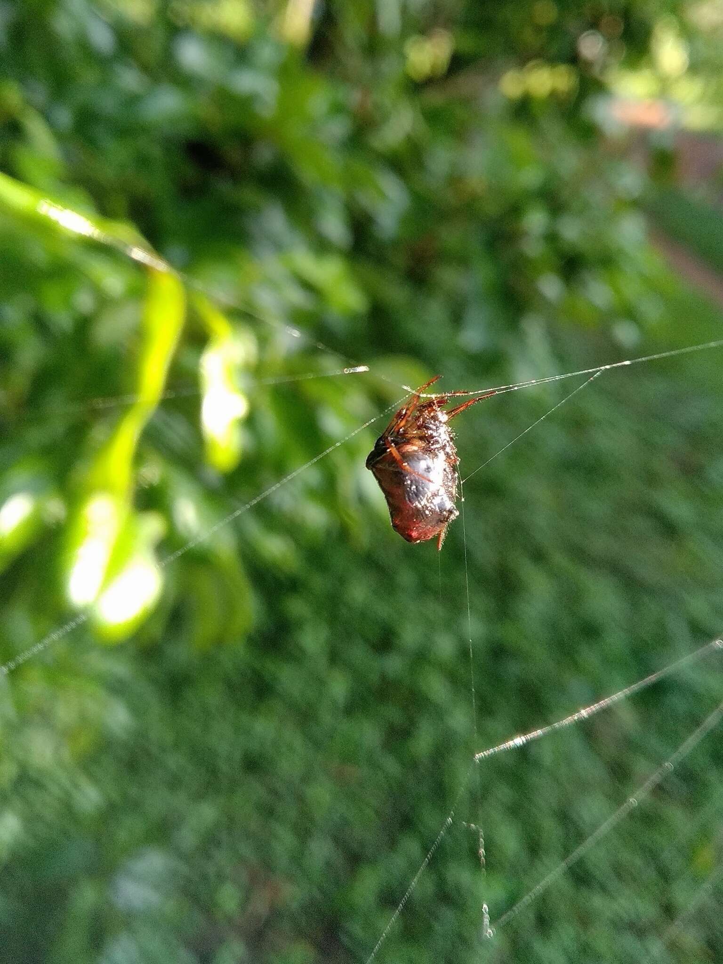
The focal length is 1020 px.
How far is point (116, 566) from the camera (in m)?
0.10
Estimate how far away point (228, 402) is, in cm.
10.4
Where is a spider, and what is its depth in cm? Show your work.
Pixel: (420, 466)
Edges: (413, 541), (430, 379)
Apparent span = √((430 − 413)² + (541 − 379)²) = 163 px
Real span ≈ 1.5 cm
Distance = focal length × real span / apparent span = 1020 × 1.5 / 163 = 9.4 cm
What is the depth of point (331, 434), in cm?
13.1
